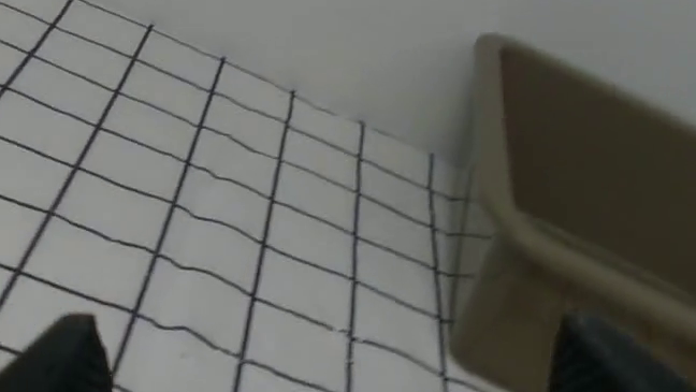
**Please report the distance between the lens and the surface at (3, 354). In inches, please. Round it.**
about 13 in

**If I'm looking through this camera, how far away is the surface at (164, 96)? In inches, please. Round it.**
about 21 in

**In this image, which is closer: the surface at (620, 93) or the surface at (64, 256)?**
the surface at (64, 256)

